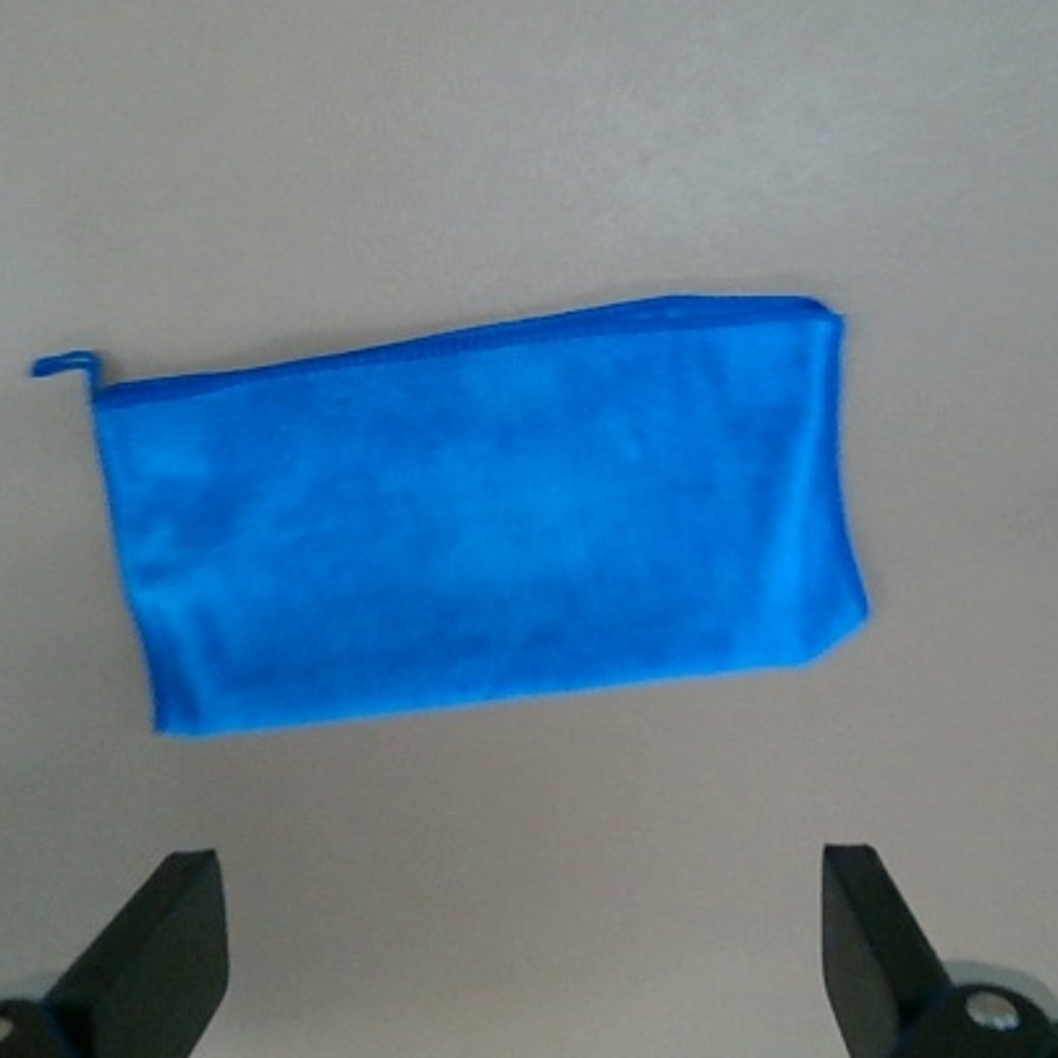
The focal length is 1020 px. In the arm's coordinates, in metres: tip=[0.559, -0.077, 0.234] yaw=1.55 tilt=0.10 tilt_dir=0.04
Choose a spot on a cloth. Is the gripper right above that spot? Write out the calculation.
Cloth: at (587, 498)
Where the gripper would land: (552, 519)
Error right in the picture ≈ 0.014 m
Error up in the picture ≈ 0.008 m
Picture right, in the arm's axes = (cos(yaw), sin(yaw)) = (cos(1.55), sin(1.55)) = (0.021, 1.000)
Picture up, in the arm's axes = (-sin(yaw), cos(yaw)) = (-1.000, 0.021)
Move = error right × picture right + error up × picture up = 0.014 × (0.021, 1.000) + 0.008 × (-1.000, 0.021) = (-0.008, 0.014) m
Target = tip + move = (0.559, -0.077) + (-0.008, 0.014) = (0.551, -0.063) m
Length of the move = √((-0.008)² + 0.014²) = 0.016 m
Lined up (within 0.02 m)? 0.016 < 0.02, so yes
